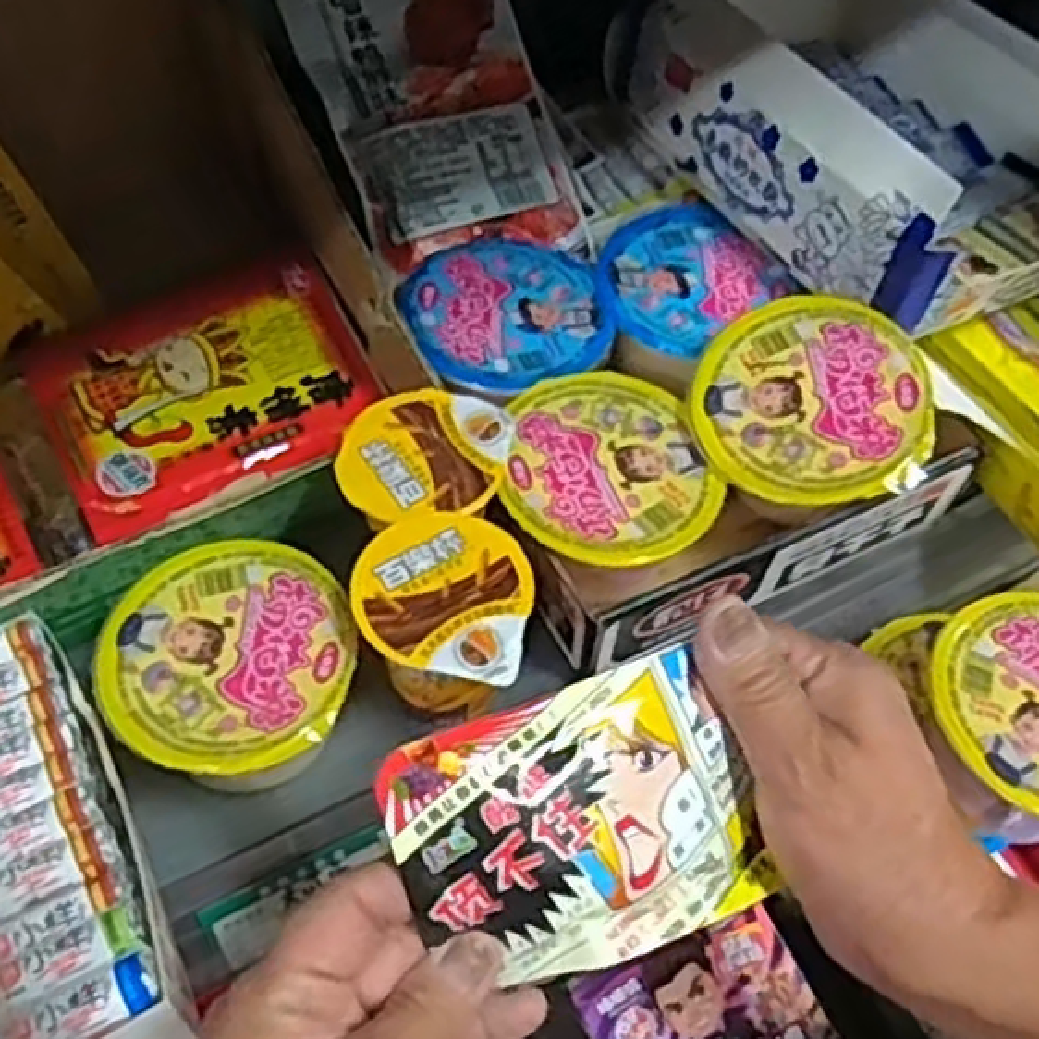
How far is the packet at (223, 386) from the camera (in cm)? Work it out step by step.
Edge pixels: (56, 455), (353, 332)
Actual span ≈ 14.5 cm
Span in pixels = √((353 − 56)² + (455 − 332)²) = 321 px
Focal length ≈ 1160 px
Distance = focal length × actual span / span in pixels = 1160 × 14.5 / 321 = 52.4 cm
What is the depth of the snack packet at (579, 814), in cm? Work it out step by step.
Edge pixels: (409, 903), (744, 767)
Actual span ≈ 9.9 cm
Span in pixels = √((744 − 409)² + (903 − 767)²) = 362 px
Distance = focal length × actual span / span in pixels = 1160 × 9.9 / 362 = 31.7 cm
